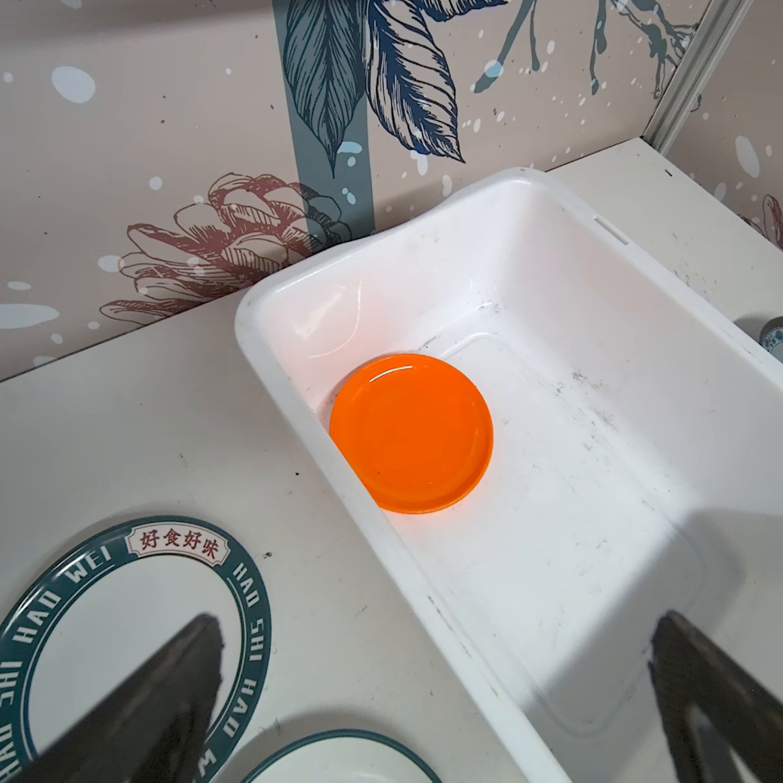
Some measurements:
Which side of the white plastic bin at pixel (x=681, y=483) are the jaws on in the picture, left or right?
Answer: left
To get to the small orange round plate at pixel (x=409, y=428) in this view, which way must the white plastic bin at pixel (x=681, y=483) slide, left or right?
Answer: left
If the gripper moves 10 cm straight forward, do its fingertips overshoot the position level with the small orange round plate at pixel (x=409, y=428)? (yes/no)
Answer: no
